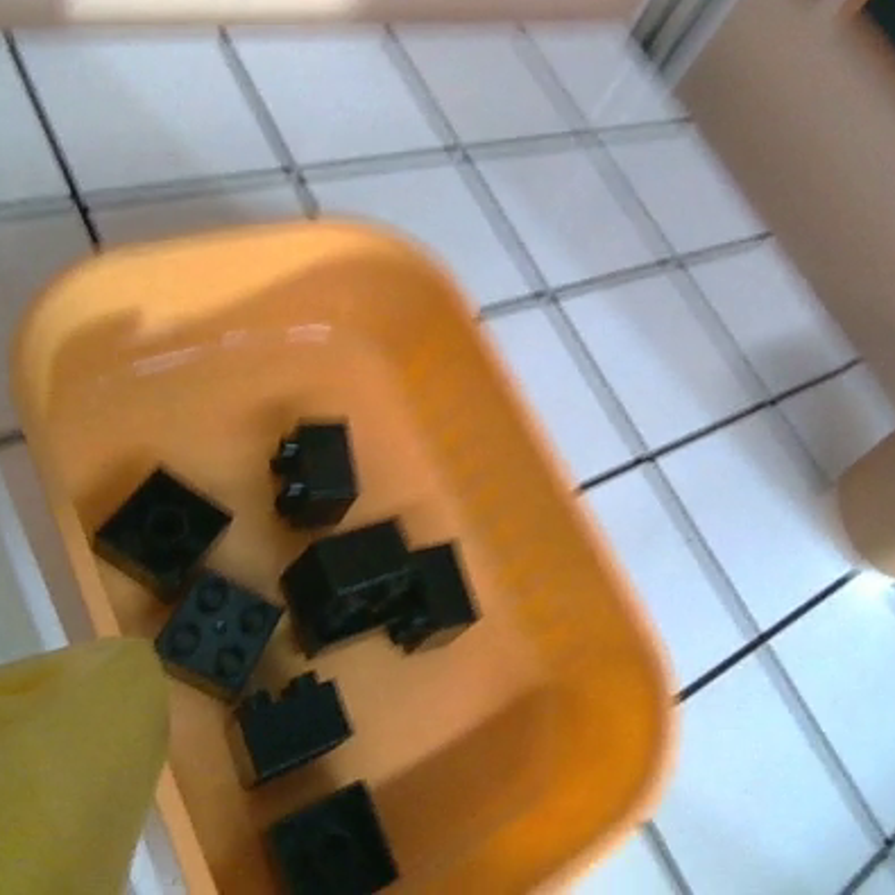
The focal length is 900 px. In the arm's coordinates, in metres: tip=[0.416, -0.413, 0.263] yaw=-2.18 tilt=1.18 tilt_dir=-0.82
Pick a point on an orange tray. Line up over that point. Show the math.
Orange tray: at (576, 669)
Spot straight below the gripper: below the picture
Offset right in the picture ≈ 0.120 m
Offset up in the picture ≈ 0.088 m
Picture right, in the arm's axes = (cos(yaw), sin(yaw)) = (cos(-2.18), sin(-2.18)) = (-0.572, -0.820)
Picture up, in the arm's axes = (-sin(yaw), cos(yaw)) = (0.820, -0.572)
Move = offset right × picture right + offset up × picture up = 0.120 × (-0.572, -0.820) + 0.088 × (0.820, -0.572) = (0.004, -0.149) m
Goal = tip + move = (0.416, -0.413) + (0.004, -0.149) = (0.420, -0.562) m
Length of the move = √(0.004² + (-0.149)²) = 0.149 m
Lined up before the move (within 0.02 m)? 0.149 ≥ 0.02, so no
